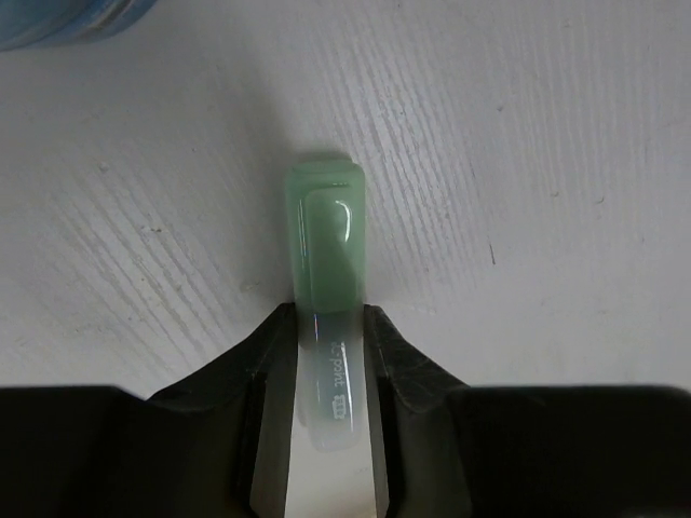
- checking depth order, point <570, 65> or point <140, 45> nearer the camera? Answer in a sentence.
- Checking point <570, 65> against point <140, 45>, the one with less depth is point <140, 45>.
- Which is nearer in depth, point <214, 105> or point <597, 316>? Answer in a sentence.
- Of point <214, 105> and point <597, 316>, nearest the camera position is point <214, 105>.
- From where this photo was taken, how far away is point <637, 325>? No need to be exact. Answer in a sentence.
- In camera coordinates, point <637, 325> has a depth of 7 inches.
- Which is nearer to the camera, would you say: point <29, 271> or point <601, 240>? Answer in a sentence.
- Between point <601, 240> and point <29, 271>, the nearer to the camera turns out to be point <29, 271>.
